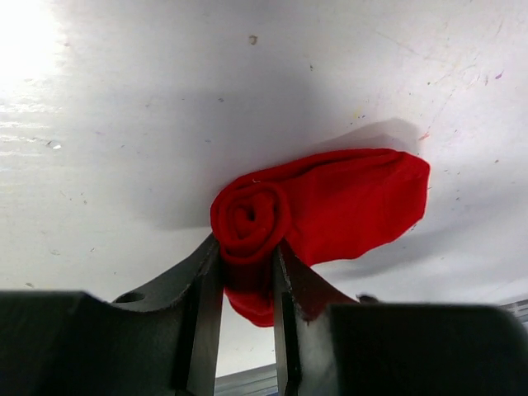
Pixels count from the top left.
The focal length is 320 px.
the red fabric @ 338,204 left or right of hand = Right.
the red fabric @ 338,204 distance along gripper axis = 0.8 inches.
